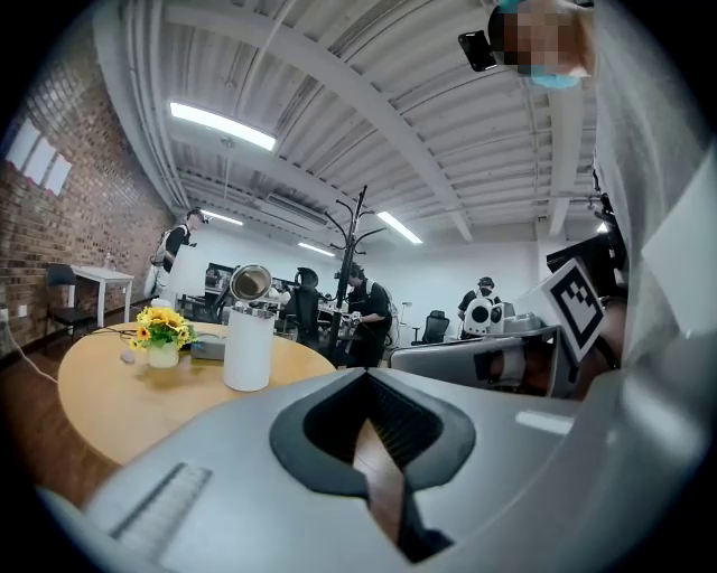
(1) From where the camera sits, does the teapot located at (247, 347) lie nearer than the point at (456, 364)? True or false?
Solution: false
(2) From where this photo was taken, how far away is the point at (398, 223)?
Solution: It's 246.4 centimetres away.
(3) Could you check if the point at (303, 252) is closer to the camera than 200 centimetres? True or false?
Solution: false
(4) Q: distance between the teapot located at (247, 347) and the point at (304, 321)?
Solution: About 101.2 centimetres.
